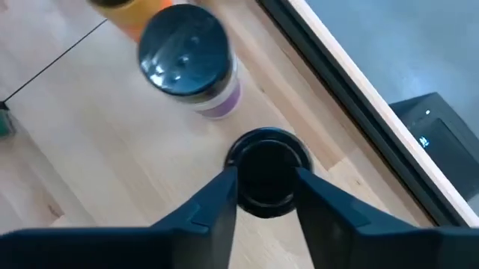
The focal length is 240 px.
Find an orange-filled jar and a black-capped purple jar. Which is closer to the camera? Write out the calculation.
Orange-filled jar: pixel (130, 13), depth: about 14.6 cm
Black-capped purple jar: pixel (187, 58), depth: about 11.2 cm
Depths: 11.2 < 14.6
Closer: black-capped purple jar
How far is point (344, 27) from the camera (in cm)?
104.3
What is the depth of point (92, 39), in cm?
23.0
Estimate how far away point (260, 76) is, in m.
0.268
